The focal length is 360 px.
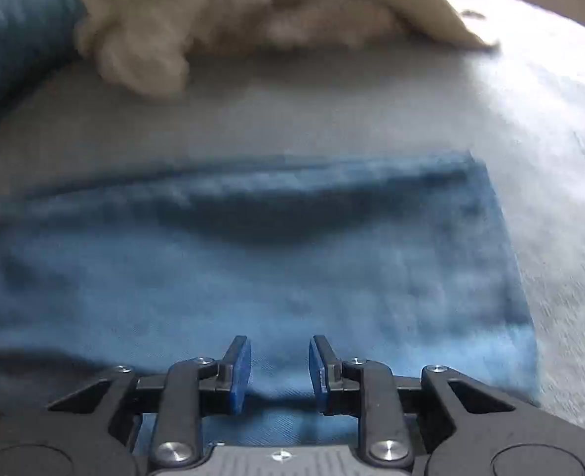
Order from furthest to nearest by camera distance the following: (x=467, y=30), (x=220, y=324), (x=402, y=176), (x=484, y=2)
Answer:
(x=484, y=2)
(x=467, y=30)
(x=402, y=176)
(x=220, y=324)

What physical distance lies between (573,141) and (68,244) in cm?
50.1

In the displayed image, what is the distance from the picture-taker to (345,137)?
0.323 m

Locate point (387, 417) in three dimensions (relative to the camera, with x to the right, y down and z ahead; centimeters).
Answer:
(2.0, 3.7, 6.8)

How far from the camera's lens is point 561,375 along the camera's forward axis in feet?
0.586

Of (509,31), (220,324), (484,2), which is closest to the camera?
(220,324)

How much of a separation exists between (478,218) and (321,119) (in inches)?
6.88

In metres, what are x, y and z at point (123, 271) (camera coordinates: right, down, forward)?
(-0.118, 0.022, 0.240)

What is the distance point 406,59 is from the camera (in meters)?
0.418

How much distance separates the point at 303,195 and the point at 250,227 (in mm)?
43

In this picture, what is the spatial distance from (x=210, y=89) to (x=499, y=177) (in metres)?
0.319

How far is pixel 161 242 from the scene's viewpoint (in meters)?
0.251

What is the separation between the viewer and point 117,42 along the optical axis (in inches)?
17.22

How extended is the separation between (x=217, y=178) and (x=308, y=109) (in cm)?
14.0

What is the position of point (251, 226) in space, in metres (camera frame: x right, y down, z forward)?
(-0.028, -0.008, 0.252)

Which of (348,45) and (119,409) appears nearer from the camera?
(119,409)

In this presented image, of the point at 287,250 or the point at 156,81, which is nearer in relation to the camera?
the point at 287,250

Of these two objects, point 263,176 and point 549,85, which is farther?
point 549,85

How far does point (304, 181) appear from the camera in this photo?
25.9cm

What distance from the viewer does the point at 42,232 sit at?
254 mm

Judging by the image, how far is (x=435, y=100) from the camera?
1.173 ft

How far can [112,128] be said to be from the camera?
372 mm

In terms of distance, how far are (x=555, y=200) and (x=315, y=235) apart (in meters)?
0.217
